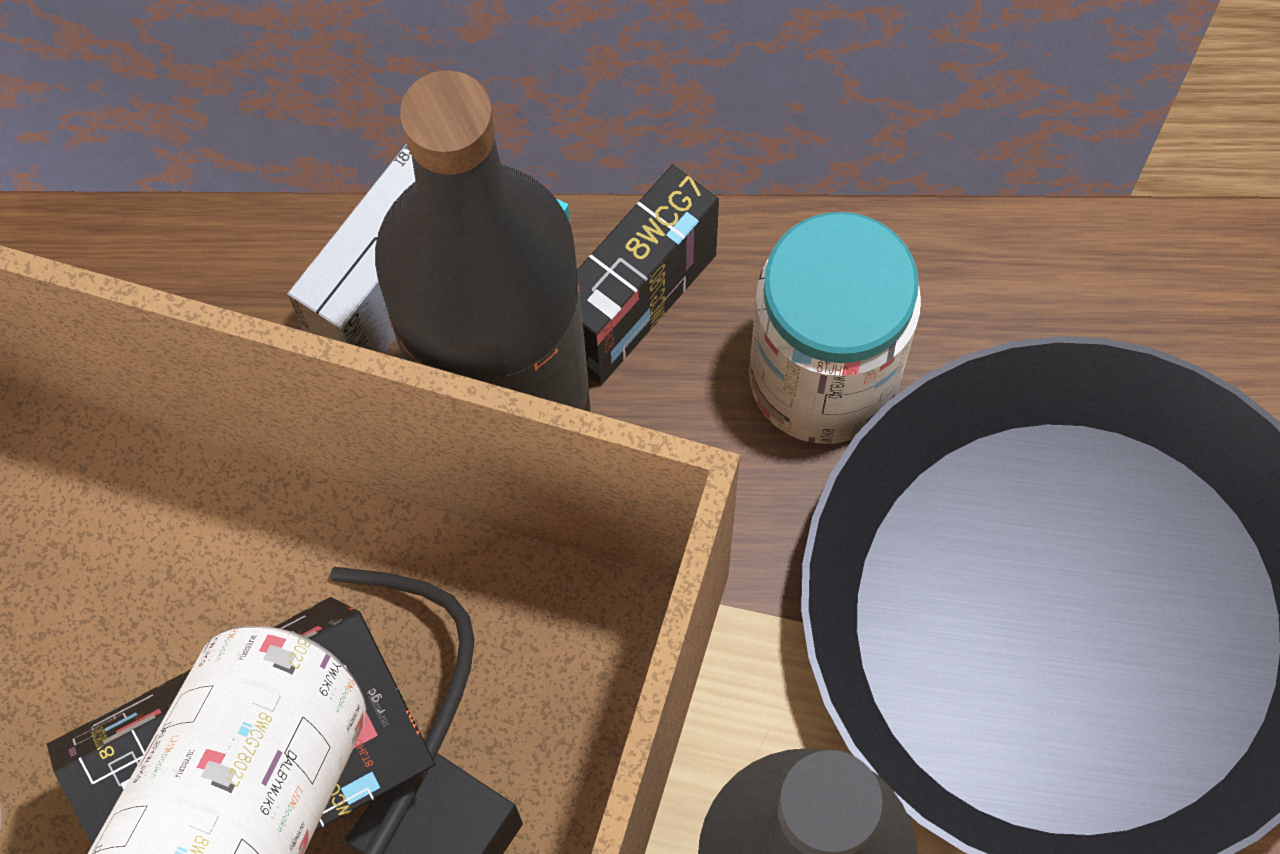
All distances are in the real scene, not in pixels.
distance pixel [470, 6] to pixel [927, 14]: 30.5 centimeters
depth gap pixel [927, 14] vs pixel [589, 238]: 42.7 centimeters
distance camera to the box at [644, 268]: 96.3 centimeters
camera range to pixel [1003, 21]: 147.2 centimeters
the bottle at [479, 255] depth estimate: 78.8 centimeters
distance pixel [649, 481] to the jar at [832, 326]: 10.7 centimeters
